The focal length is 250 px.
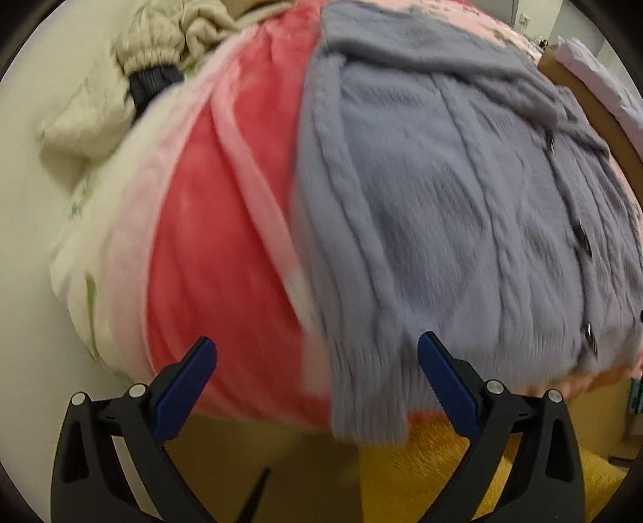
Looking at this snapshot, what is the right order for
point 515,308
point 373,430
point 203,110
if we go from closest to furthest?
1. point 373,430
2. point 515,308
3. point 203,110

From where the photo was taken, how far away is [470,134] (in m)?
0.167

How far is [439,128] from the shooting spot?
168mm

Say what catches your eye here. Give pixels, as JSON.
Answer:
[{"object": "brown cardboard box", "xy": [583, 97]}, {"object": "lavender cable-knit cardigan", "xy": [462, 209]}, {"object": "cream jacket", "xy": [133, 60]}]

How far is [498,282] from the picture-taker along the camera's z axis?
0.133 m

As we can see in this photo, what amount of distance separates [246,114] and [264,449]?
92.3cm

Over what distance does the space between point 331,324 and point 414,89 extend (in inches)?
9.20

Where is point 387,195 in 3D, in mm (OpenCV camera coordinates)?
(43, -47, 147)

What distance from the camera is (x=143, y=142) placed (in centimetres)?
18.7

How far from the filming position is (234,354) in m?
0.138

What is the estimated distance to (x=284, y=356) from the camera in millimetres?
135

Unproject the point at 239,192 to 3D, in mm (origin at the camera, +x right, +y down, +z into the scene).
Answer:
(-54, -53, 157)

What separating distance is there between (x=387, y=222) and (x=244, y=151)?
113mm

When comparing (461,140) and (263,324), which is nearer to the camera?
(263,324)

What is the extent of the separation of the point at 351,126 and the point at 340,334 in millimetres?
149

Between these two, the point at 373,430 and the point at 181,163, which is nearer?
the point at 373,430

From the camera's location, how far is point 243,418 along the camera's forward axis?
15.3 cm

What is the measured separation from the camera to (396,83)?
187mm
